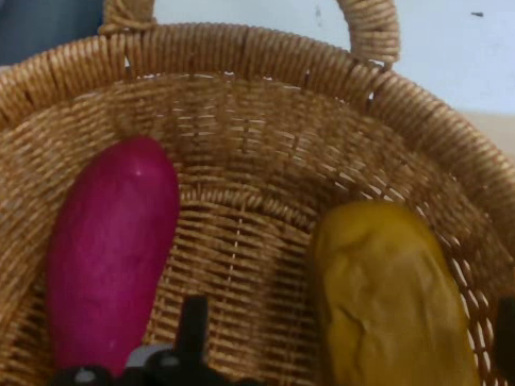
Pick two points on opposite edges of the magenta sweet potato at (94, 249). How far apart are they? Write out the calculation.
Physical size ≈ 4.5 cm
Edges: (50, 236), (162, 271)
Size in pixels = √((162 - 50)² + (271 - 236)²) = 117 px
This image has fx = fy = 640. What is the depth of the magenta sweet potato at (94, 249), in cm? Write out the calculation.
Distance = focal length × physical size / size in pixels = 640 × 4.5 / 117 = 24.6 cm
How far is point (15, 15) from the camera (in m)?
0.460
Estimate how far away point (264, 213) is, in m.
0.289
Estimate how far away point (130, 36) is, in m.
0.242
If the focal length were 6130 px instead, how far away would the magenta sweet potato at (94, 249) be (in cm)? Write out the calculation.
Distance = focal length × physical size / size in pixels = 6130 × 4.5 / 117 = 235.8 cm
